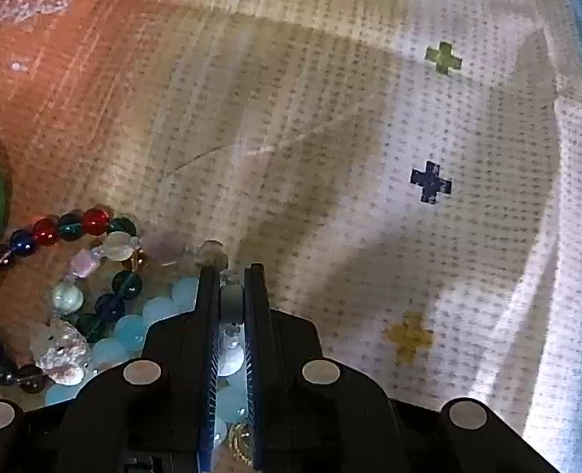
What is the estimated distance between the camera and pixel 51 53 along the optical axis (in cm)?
16.5

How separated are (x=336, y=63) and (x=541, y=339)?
0.423 feet

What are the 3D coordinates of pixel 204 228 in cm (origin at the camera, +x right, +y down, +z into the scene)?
(-2.8, -0.2, 15.1)

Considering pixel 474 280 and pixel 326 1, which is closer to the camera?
pixel 474 280

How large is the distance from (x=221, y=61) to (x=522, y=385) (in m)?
0.162

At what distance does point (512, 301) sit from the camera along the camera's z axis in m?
0.150

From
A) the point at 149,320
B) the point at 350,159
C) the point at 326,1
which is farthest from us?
the point at 326,1

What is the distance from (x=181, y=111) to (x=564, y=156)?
15.5 centimetres

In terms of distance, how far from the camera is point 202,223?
5.95 inches

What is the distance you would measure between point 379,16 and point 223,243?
0.118m

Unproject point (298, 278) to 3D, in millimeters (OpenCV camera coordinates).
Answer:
(2, 13, 148)

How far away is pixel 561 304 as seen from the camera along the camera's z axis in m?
0.152

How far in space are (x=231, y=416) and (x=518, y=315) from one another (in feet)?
0.328

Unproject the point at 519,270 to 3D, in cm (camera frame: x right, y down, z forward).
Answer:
(8.2, 1.4, 15.3)

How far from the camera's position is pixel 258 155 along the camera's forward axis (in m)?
0.159

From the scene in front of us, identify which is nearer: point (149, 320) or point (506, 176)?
point (149, 320)

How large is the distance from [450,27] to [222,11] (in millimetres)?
101

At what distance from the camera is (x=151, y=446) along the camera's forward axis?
6.8cm

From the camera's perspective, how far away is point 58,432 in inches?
2.70

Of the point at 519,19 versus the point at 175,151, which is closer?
the point at 175,151

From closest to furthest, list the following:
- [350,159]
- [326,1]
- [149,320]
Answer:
1. [149,320]
2. [350,159]
3. [326,1]

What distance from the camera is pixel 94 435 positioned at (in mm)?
63

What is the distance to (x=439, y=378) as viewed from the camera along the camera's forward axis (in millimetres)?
140
